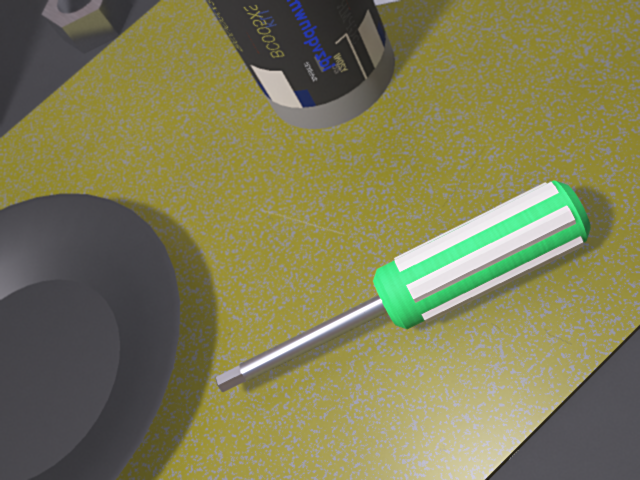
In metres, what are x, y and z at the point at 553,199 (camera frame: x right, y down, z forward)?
(0.077, -0.013, 0.274)

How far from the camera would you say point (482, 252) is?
0.273 m

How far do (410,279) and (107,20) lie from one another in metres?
0.250

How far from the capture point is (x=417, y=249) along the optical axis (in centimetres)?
28.2

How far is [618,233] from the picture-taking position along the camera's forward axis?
11.27 inches

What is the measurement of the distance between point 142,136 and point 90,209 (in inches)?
2.17

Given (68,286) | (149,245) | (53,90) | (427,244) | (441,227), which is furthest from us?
(53,90)

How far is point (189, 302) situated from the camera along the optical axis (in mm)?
336

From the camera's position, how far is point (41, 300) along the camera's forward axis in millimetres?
359

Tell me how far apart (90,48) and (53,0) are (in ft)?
0.109

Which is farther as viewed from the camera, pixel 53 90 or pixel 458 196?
pixel 53 90

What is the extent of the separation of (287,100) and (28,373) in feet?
0.510

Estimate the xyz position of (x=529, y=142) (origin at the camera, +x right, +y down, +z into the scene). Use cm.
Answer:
(8.0, -3.7, 31.8)

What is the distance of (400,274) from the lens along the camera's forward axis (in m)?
0.279

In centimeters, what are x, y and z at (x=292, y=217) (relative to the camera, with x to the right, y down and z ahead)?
(-1.1, -0.9, 33.9)

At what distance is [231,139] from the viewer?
374 millimetres

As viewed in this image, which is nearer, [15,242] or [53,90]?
[15,242]

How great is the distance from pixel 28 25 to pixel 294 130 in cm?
21.3

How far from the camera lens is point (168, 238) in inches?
14.06

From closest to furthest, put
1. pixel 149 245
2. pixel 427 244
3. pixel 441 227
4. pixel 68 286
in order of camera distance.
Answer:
pixel 427 244
pixel 441 227
pixel 149 245
pixel 68 286

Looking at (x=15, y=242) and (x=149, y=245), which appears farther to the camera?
(x=15, y=242)

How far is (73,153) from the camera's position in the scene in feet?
1.336

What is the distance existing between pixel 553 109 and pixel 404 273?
98mm
